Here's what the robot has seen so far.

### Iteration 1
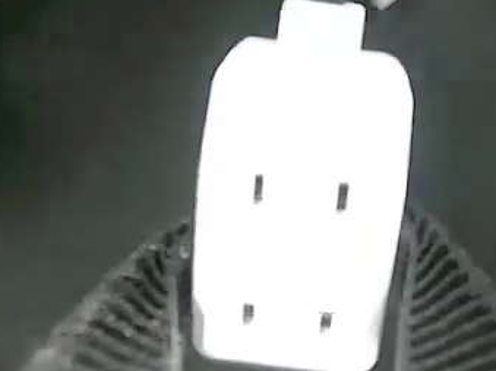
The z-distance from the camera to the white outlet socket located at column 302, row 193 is 112 mm.

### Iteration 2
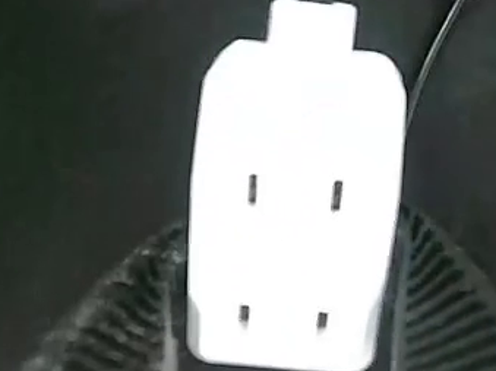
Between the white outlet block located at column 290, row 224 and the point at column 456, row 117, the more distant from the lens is the point at column 456, row 117.
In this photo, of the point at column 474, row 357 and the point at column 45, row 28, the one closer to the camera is the point at column 474, row 357.
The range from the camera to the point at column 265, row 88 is 112 mm.
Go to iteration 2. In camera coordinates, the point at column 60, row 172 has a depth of 184 mm.

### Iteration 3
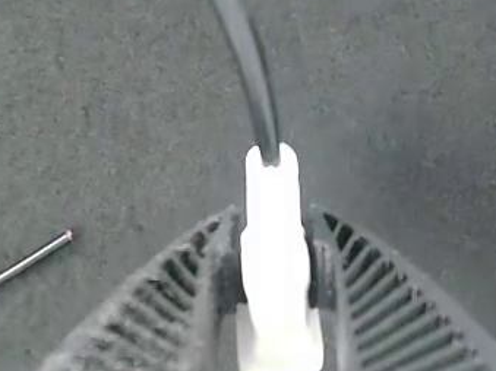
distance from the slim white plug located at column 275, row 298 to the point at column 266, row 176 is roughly 22 mm
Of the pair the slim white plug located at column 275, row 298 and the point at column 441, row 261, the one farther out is the point at column 441, row 261.

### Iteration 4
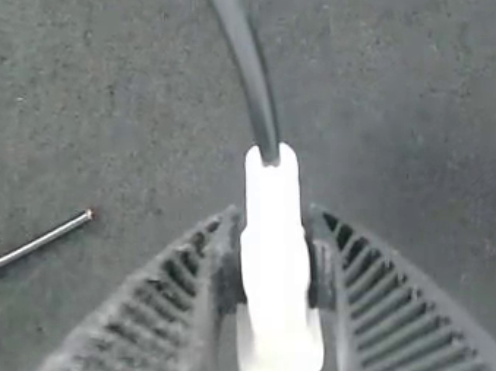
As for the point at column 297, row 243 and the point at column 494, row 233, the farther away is the point at column 494, row 233.
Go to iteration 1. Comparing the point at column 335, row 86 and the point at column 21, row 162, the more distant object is the point at column 21, row 162.
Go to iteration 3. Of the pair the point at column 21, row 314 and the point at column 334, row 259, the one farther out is the point at column 21, row 314.
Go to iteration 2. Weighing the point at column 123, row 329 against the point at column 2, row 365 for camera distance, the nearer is the point at column 123, row 329.
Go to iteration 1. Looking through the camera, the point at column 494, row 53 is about 280 mm away.
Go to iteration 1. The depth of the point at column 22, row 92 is 261 mm.
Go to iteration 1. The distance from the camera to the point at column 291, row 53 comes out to 113 mm.
